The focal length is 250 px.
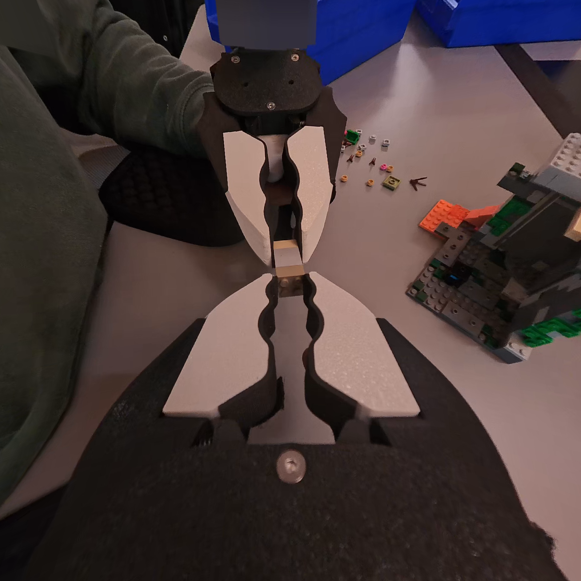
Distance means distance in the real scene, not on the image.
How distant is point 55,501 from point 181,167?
29.8 cm

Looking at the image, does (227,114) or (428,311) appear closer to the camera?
(227,114)

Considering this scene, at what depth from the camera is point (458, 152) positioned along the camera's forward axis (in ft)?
1.053

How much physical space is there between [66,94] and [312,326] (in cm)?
38.4

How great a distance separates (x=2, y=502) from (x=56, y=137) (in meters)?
0.266

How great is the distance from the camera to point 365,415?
0.063 metres

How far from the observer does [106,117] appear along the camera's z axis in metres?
0.288

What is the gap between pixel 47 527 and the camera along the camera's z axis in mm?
144

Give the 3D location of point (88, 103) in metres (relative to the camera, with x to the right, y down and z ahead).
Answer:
(-0.228, -0.211, 0.285)

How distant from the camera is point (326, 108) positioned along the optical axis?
0.170 m

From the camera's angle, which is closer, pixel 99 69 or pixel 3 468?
pixel 3 468

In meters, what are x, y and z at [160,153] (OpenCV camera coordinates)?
(-0.152, -0.159, 0.294)

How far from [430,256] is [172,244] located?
10.48 inches

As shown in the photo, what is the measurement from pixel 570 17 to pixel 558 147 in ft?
1.698

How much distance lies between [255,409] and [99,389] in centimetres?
19.5

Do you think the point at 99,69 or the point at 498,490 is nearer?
the point at 498,490

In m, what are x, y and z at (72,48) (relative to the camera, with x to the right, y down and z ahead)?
(-0.218, -0.242, 0.253)

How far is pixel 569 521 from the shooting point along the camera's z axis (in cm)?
15.7

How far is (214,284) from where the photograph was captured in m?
0.239

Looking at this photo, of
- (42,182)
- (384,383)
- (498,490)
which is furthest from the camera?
(42,182)

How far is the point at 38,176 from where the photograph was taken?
0.186 meters

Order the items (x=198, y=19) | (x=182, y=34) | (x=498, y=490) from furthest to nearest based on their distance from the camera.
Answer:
(x=182, y=34), (x=198, y=19), (x=498, y=490)

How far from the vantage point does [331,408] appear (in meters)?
0.069
